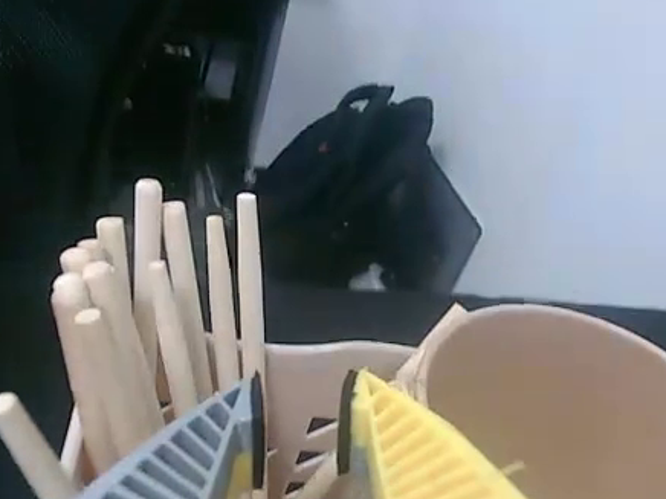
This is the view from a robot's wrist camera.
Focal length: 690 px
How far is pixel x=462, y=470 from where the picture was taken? The range from the camera to pixel x=462, y=470 is 10.1 cm.
